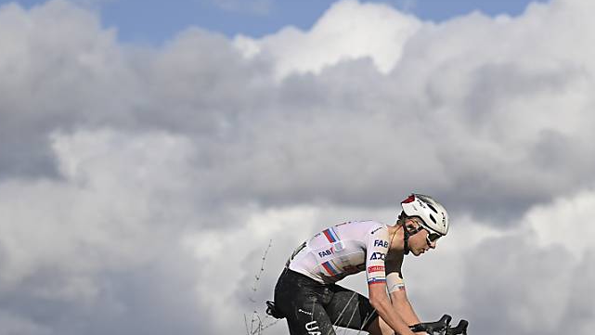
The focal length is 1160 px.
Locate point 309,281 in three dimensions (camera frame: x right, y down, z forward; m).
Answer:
(0.12, 1.09, 11.09)

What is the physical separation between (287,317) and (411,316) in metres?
1.24

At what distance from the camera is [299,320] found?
11070 mm

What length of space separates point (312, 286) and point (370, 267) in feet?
2.62

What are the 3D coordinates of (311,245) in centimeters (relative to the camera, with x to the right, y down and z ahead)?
(13, 75, 1111)

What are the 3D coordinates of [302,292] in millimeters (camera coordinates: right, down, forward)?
(44, 1196, 11085)

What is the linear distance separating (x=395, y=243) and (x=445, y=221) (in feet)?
1.66

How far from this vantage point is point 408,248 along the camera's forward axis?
10.9m

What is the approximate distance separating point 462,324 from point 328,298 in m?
1.31

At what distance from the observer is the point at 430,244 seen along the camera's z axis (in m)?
10.9

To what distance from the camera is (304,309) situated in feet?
36.3

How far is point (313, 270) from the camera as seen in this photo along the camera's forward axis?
36.2 ft

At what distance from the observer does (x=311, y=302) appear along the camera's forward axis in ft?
36.3

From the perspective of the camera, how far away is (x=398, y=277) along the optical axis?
36.0 ft

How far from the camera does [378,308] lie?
10.5m

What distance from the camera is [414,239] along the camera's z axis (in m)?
10.8

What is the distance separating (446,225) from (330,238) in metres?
1.10
